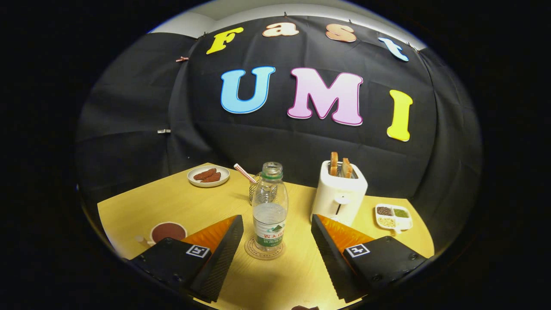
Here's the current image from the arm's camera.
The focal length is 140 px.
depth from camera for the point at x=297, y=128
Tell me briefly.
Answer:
0.603 m from the camera.
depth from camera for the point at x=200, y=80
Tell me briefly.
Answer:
0.695 m from the camera.
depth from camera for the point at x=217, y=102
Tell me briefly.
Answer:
0.702 m from the camera.
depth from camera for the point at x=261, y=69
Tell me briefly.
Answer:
0.571 m from the camera.
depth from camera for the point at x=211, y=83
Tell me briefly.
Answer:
0.678 m from the camera.
